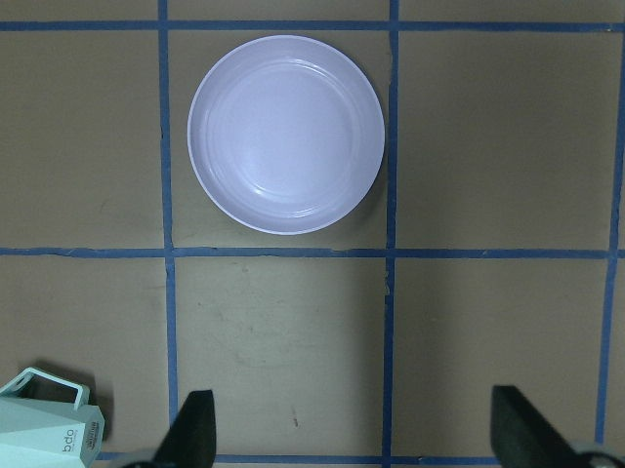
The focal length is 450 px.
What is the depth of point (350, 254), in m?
0.498
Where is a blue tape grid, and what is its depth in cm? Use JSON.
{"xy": [163, 24], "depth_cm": 47.7}
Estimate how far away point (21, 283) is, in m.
0.504
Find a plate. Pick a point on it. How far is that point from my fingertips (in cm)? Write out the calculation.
Where the fingertips would meet: at (350, 397), depth ≈ 16.0 cm
Plate: at (285, 131), depth ≈ 48.1 cm
Forward = object depth - fingertip depth = 48.1 - 16.0 = 32.1 cm
Right of the fingertips ≈ -4.4 cm
Down from the fingertips ≈ -16.9 cm
Total distance = √(forward² + right² + down²) = √(32.1² + (-4.4)² + (-16.9)²) = 36.5 cm
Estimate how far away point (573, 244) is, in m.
0.495
